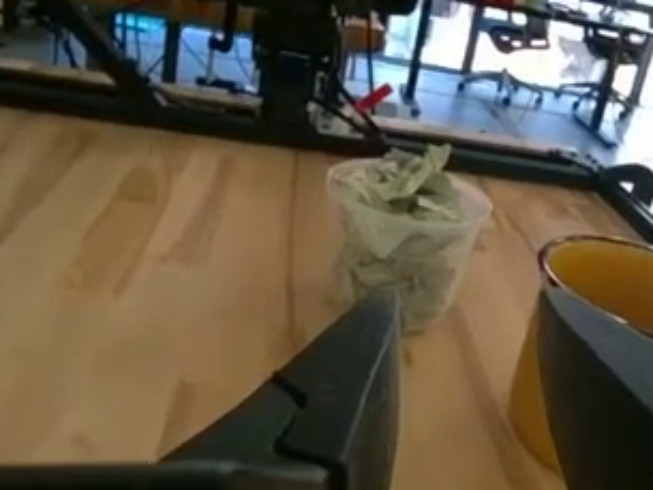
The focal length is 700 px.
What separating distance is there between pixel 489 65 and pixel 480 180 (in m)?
3.80

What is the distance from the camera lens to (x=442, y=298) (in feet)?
1.46

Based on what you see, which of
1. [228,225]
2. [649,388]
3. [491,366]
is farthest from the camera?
[228,225]

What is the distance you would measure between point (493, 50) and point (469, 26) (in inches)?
8.43

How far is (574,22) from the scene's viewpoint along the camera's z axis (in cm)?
404.1

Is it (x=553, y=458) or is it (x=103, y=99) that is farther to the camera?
(x=103, y=99)

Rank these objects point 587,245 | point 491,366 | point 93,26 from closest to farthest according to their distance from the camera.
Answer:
1. point 587,245
2. point 491,366
3. point 93,26

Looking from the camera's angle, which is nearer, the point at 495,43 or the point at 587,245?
the point at 587,245

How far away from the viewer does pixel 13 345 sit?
1.263 ft

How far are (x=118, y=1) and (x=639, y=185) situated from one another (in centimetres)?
134.5

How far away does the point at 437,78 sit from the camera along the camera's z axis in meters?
4.31

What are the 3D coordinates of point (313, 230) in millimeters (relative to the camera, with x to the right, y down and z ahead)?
(-8, -13, 568)

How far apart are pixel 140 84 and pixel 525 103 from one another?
156.83 inches

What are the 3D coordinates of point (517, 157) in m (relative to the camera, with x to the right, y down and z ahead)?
(0.225, -0.103, 0.797)

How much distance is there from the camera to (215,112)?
741 millimetres

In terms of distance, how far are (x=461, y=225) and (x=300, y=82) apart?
0.37 m

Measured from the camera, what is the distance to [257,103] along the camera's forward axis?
31.77 inches

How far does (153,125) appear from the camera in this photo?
738 mm

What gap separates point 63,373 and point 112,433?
5.2cm

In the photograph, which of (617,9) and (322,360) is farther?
(617,9)

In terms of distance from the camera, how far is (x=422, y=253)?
1.359 ft

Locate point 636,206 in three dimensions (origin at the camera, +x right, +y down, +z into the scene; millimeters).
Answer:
(332, -41, 709)

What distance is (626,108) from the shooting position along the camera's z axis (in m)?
4.30
